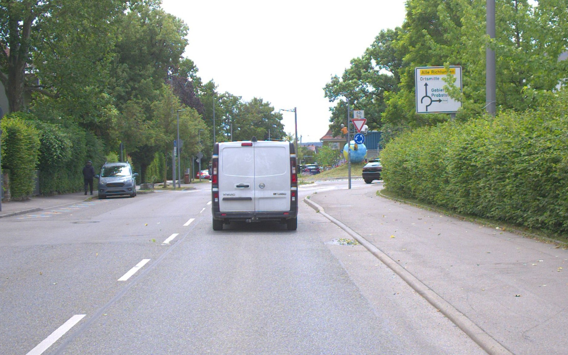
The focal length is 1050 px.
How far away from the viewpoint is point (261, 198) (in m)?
21.6

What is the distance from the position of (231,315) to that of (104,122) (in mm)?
57654

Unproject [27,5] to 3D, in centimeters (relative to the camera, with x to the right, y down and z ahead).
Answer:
(-1344, -894, 5499)

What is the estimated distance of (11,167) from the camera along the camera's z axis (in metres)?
38.1

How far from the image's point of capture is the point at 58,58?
6352 centimetres

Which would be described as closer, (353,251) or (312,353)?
(312,353)

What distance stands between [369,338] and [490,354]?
1.17 meters

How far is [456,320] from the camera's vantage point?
9.85 m

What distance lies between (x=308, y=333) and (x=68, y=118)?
46.7 m

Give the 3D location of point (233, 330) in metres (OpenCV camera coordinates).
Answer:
(-0.45, 1.35, 9.32)

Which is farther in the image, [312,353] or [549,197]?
[549,197]

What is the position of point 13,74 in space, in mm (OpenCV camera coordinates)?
(-15551, -5886, 60382)

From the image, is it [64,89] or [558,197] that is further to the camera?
[64,89]

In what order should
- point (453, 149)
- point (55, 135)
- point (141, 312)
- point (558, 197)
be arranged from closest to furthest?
point (141, 312), point (558, 197), point (453, 149), point (55, 135)

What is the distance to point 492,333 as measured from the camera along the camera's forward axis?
29.4 feet

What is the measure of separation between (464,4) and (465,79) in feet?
14.6

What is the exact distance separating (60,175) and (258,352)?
41.9 m

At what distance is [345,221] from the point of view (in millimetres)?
24714

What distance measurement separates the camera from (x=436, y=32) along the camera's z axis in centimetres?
3840

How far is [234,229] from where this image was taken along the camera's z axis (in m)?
22.3

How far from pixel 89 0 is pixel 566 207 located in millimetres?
40218

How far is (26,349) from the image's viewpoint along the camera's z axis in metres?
8.46

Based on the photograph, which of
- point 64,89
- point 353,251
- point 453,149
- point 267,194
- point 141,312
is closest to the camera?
point 141,312
